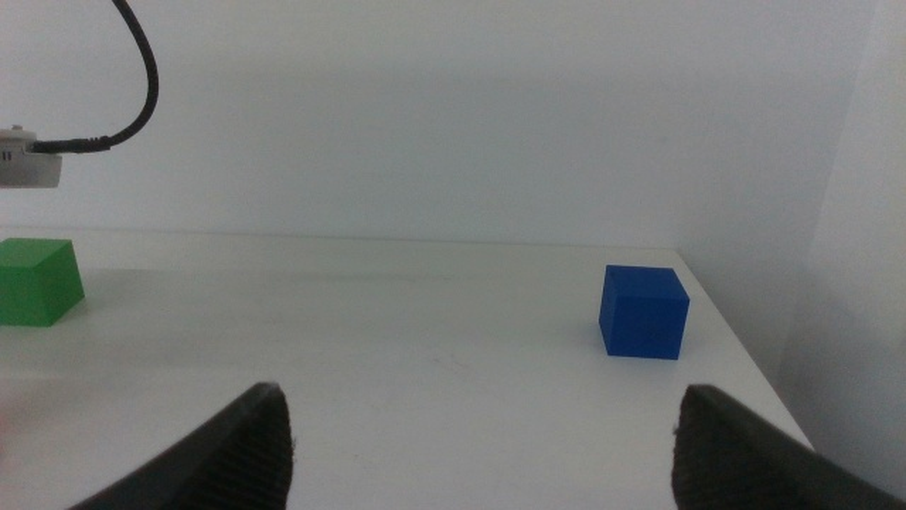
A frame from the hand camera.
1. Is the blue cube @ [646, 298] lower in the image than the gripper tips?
No
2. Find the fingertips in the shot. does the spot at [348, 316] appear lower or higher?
Higher
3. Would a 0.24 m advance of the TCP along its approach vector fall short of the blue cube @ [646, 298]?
Yes
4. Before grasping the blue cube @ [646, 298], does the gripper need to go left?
No
